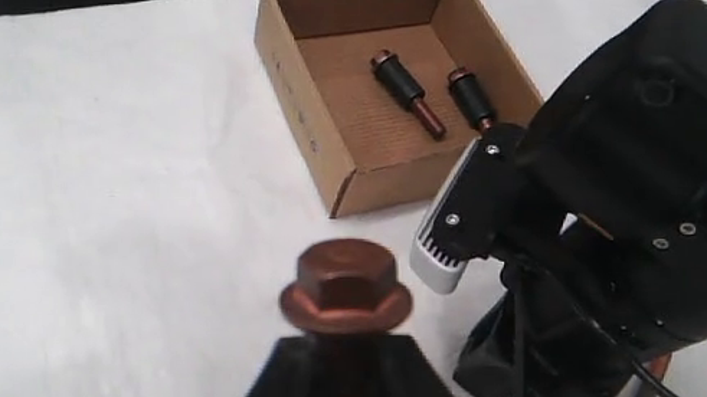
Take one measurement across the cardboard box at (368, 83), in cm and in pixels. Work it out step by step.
True size ≈ 15.5 cm
Edges: (287, 119), (497, 28)
Size in the image = √((497 − 287)² + (119 − 28)²) = 229 px
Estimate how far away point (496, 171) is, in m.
0.26
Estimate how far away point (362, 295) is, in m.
0.10
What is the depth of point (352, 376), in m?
0.10
